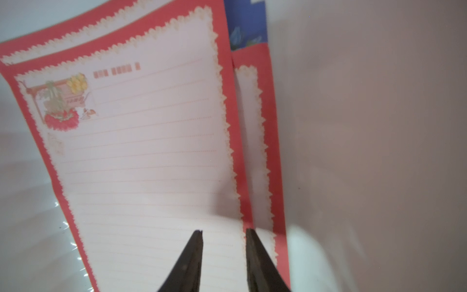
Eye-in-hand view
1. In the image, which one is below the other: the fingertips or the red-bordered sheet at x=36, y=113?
The fingertips appear below the red-bordered sheet at x=36, y=113 in the image.
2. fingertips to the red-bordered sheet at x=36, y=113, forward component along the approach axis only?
6.6 centimetres.
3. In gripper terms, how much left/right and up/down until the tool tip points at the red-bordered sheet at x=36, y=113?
Shift it 15.5 centimetres to the left and 5.1 centimetres up.
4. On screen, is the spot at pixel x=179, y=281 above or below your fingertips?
In the photo, the spot at pixel x=179, y=281 is below the fingertips.
